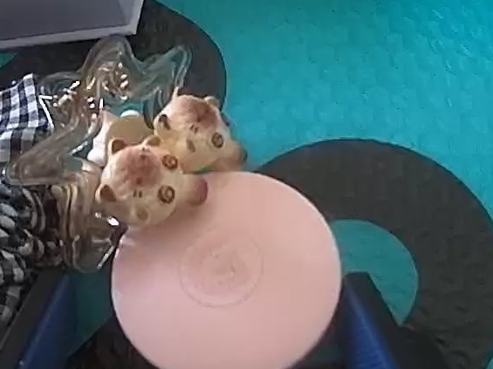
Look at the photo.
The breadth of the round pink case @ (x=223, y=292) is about 2 in.
